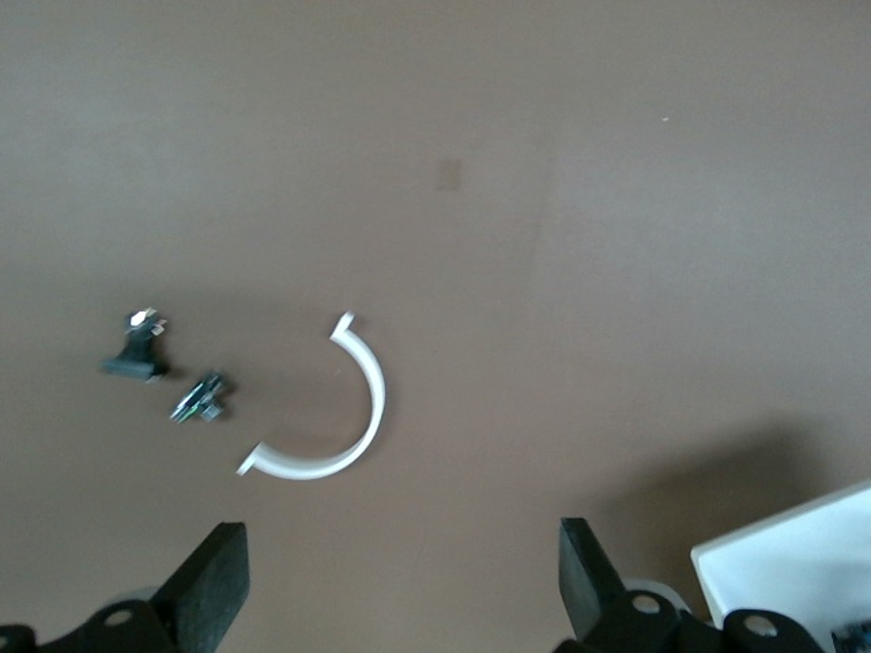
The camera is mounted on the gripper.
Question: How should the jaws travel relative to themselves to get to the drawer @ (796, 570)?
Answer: Looks like 29.4 cm to the right, 14.9 cm down and 24.0 cm forward.

